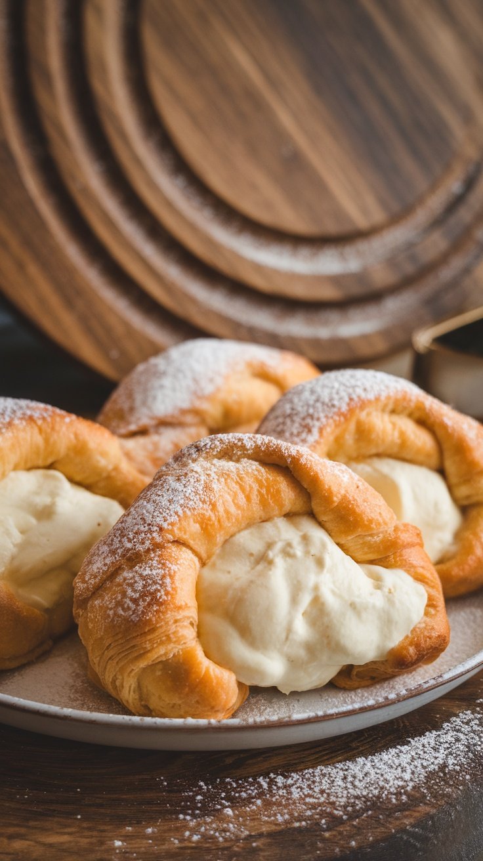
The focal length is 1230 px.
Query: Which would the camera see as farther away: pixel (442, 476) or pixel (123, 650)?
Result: pixel (442, 476)
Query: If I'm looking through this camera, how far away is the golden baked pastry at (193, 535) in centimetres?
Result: 33.0 cm
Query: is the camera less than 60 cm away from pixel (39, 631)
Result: yes
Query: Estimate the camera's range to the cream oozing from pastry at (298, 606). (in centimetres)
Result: 32.9 cm
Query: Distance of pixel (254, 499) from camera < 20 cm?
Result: no
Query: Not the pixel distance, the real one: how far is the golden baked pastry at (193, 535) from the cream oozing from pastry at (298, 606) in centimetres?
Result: 3.4 cm
